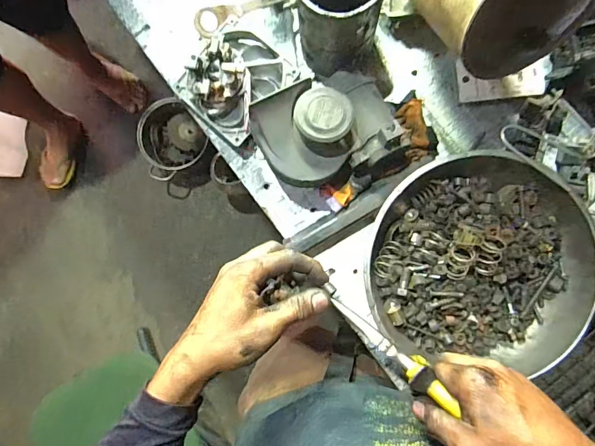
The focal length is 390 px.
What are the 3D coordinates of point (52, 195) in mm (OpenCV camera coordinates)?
(-925, -105, 1489)

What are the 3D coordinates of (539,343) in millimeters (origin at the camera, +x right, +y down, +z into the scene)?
(272, 135, 441)

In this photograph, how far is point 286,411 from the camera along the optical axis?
430 millimetres

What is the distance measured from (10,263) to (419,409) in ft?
5.675

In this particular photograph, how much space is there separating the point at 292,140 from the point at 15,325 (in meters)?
1.626

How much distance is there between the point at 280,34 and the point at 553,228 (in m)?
0.397

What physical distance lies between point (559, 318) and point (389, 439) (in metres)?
0.247

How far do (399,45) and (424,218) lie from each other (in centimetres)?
22.4

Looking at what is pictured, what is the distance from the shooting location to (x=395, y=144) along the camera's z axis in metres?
0.418

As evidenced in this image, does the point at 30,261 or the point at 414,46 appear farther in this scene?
the point at 30,261

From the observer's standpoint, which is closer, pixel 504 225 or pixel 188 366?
pixel 188 366

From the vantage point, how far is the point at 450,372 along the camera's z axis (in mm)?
319

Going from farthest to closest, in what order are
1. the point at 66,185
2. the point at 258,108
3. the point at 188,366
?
the point at 66,185
the point at 258,108
the point at 188,366

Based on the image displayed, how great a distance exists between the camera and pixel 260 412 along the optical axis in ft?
1.560

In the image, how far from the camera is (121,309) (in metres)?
1.442

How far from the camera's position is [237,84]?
472 millimetres

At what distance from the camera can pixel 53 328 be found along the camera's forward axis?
1502 mm

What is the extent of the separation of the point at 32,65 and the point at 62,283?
2.777 ft

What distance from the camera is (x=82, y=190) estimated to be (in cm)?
144.5

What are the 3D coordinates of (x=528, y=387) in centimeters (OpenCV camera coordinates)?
(17.7, 12.6, 30.1)

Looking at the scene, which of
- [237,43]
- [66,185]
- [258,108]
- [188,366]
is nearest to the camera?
[188,366]

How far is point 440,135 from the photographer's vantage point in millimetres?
491

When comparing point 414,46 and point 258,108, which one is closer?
point 258,108
